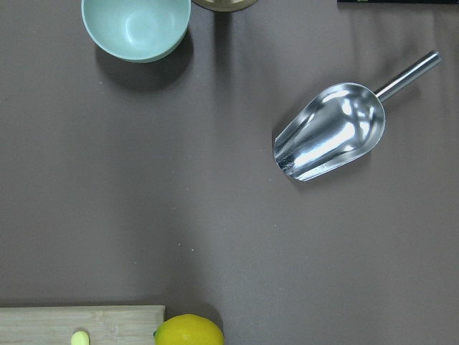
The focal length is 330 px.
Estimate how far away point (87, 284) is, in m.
0.45
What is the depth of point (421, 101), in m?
0.47
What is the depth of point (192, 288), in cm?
45.1
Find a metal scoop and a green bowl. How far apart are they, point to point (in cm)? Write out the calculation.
Metal scoop: at (338, 127), depth ≈ 43.5 cm
Green bowl: at (136, 30), depth ≈ 45.5 cm
Difference in the image plane ≈ 30.3 cm
Depth difference = 45.5 − 43.5 = 2.0 cm
Straight-line distance = √(difference in the image plane² + depth difference²) = √(30.3² + 2.0²) = 30.4 cm
